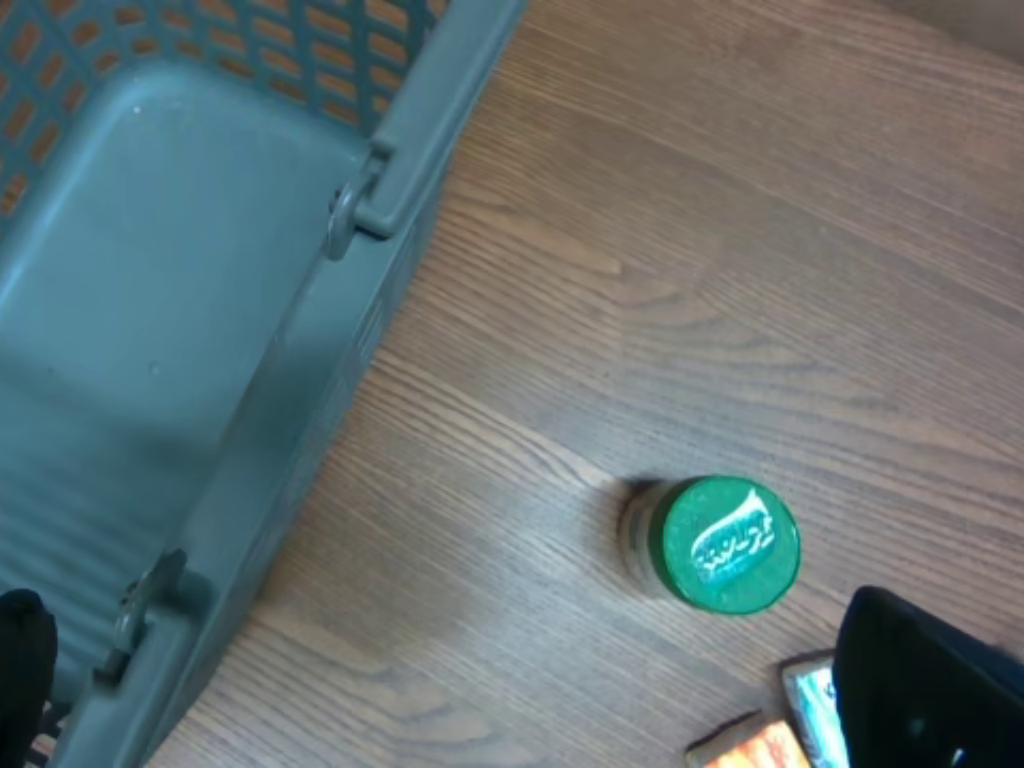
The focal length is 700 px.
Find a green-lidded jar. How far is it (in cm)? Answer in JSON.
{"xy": [707, 525], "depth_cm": 32.6}
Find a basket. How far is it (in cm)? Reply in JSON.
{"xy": [90, 199], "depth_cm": 44.2}
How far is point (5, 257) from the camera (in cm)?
42.3
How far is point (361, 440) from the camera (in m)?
0.42
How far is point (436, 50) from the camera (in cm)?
16.0
